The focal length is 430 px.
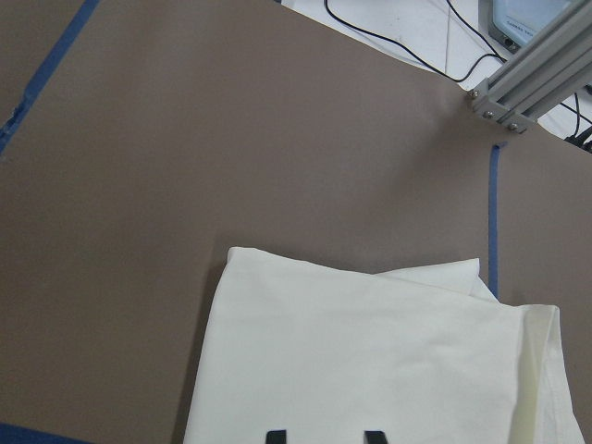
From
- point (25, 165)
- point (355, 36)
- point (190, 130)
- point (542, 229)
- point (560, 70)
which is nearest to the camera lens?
point (25, 165)

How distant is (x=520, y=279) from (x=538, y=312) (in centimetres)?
3.2

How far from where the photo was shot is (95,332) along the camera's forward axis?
0.260 meters

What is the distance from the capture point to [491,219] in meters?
0.412

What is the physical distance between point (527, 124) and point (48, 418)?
1.613ft

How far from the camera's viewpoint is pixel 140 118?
1.063 ft

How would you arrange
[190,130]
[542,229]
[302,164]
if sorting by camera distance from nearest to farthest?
[190,130] → [302,164] → [542,229]

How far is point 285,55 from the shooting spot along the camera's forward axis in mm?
400

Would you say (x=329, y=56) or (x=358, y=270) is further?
(x=329, y=56)

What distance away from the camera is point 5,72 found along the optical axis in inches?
11.85

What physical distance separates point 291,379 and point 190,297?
3.46 inches

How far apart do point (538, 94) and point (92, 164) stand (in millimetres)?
409

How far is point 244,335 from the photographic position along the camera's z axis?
28.9 cm

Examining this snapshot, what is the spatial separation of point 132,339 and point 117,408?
4.0 centimetres

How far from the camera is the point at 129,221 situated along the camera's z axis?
29.2 centimetres

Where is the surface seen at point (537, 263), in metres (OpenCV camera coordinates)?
(0.232, 0.037, 0.412)

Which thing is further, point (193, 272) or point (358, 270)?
point (358, 270)

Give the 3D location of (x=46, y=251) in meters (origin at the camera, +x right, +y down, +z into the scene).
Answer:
(-0.156, 0.017, 0.268)

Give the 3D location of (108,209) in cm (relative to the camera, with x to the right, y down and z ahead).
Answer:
(-12.7, -1.0, 29.1)

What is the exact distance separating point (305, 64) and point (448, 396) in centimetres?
31.0

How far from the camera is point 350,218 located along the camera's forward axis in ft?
1.169

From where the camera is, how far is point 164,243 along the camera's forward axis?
29.5cm
